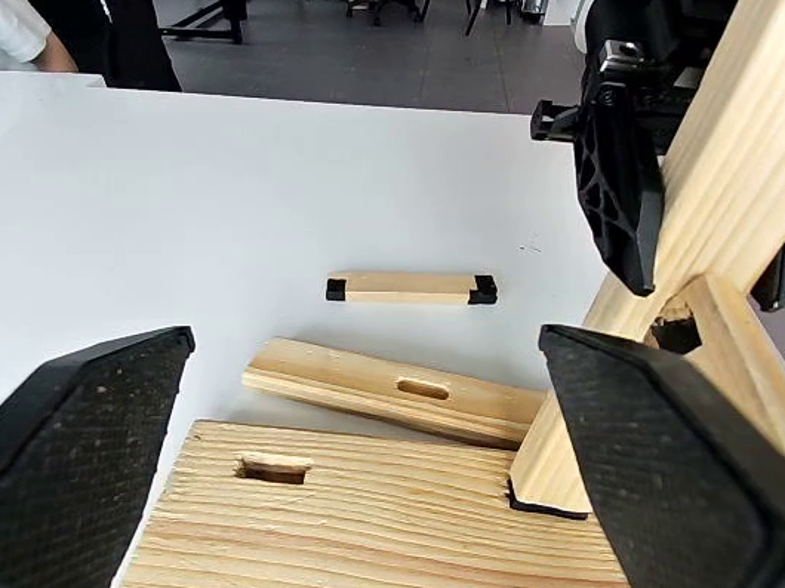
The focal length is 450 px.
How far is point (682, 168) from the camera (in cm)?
12.9
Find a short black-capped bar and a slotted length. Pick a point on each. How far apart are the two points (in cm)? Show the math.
Short black-capped bar: pixel (411, 288), depth ~ 33.8 cm
Slotted length: pixel (399, 391), depth ~ 26.7 cm
Difference across the image ~ 6.7 cm
Depth difference = 33.8 - 26.7 = 7.1 cm
Straight-line distance = sqrt(difference across the image**2 + depth difference**2) = sqrt(6.7**2 + 7.1**2) = 9.8 cm
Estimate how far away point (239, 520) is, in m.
0.205
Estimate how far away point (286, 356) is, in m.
0.286
